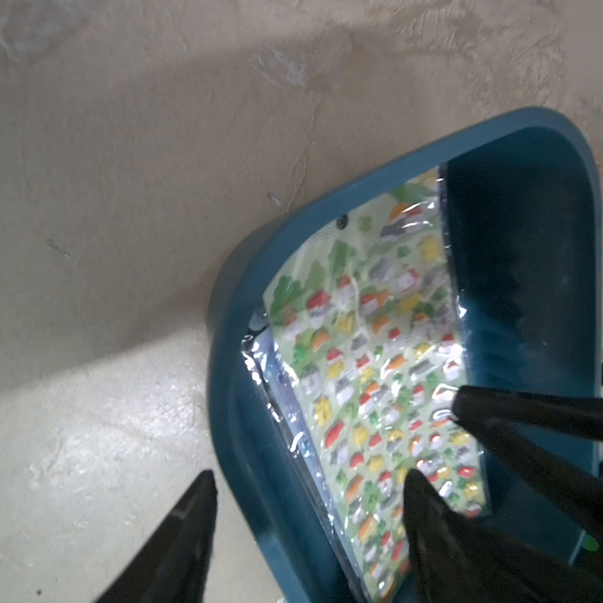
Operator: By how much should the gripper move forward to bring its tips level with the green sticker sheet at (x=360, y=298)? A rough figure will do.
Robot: Approximately 79 mm
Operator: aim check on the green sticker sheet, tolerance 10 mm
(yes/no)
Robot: No
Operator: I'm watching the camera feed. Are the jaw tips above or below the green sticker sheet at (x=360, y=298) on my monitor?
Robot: Below
